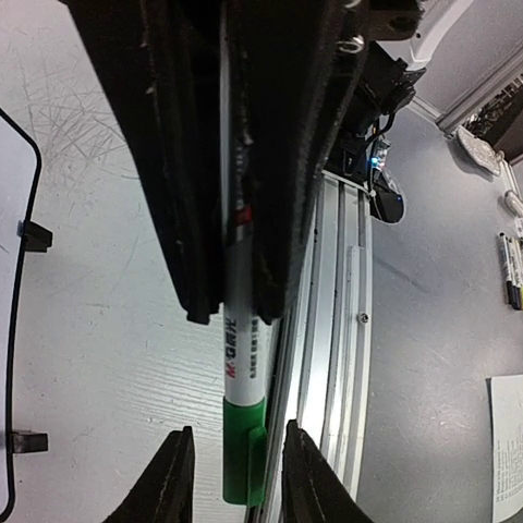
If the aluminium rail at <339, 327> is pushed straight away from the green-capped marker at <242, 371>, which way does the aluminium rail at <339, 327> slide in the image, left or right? right
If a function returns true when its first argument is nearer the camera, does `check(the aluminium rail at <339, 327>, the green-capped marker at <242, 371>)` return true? no
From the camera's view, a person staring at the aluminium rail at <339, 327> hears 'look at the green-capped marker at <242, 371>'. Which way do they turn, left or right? left
